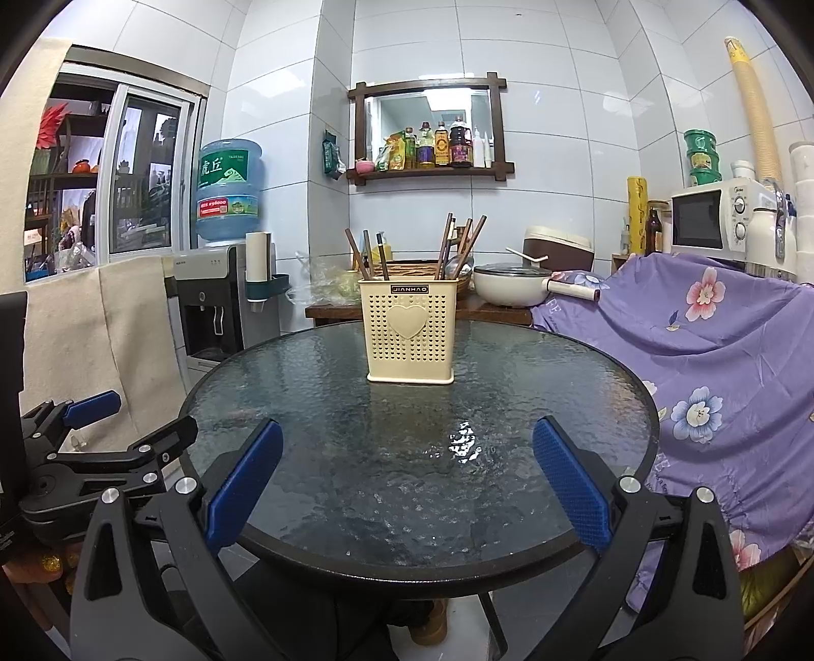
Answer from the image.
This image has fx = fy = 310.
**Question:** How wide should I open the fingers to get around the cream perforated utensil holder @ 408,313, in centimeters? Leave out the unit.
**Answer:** 13.1

